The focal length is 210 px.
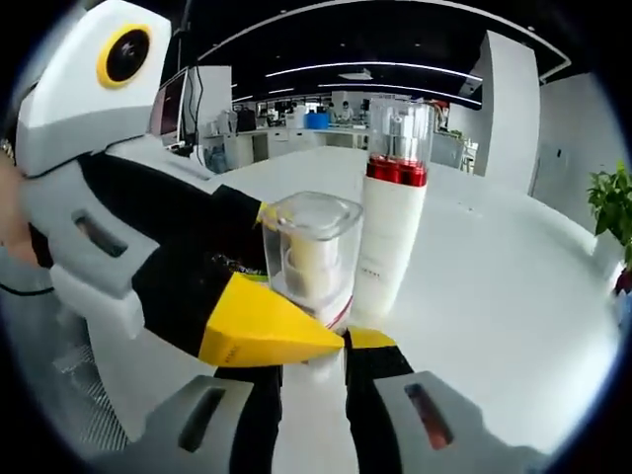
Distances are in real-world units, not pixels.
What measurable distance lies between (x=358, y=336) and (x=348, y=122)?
5.24 metres

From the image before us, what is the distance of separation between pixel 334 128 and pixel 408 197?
299.8cm

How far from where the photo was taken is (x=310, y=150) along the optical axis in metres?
0.94

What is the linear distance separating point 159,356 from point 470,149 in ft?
16.77

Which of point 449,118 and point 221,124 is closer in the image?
point 221,124

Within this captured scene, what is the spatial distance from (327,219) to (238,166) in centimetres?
373.3

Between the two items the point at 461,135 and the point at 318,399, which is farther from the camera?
the point at 461,135

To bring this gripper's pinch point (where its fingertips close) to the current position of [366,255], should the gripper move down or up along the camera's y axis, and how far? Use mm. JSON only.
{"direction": "up", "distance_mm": 42}

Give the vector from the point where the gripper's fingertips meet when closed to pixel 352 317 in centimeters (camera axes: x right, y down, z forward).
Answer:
(2.1, 1.5, 4.0)

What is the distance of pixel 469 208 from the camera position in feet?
1.23

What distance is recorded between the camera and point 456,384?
0.324 feet

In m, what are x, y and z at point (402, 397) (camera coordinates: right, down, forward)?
(0.028, 0.051, 0.047)

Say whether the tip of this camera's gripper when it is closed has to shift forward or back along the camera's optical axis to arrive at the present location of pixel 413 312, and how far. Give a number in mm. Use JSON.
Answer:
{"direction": "forward", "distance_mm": 40}

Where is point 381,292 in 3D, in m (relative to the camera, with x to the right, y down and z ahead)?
(0.051, 0.043, 0.149)

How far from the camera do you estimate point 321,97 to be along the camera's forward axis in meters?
4.57

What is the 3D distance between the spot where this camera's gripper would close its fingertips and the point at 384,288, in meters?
0.05

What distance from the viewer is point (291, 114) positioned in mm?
2590

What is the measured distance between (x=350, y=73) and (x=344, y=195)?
546.9 centimetres

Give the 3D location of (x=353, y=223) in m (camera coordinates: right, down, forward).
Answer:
(0.012, -0.004, 0.063)

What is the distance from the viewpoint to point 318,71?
4108mm

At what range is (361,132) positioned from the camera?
2363 mm

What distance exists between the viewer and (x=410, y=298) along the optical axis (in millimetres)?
182

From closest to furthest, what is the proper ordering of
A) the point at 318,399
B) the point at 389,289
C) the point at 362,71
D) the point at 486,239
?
the point at 318,399, the point at 389,289, the point at 486,239, the point at 362,71

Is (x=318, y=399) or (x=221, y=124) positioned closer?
(x=318, y=399)

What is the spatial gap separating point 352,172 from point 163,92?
0.73 meters

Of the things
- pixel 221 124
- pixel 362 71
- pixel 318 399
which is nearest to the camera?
pixel 318 399

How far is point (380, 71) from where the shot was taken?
12.577 feet
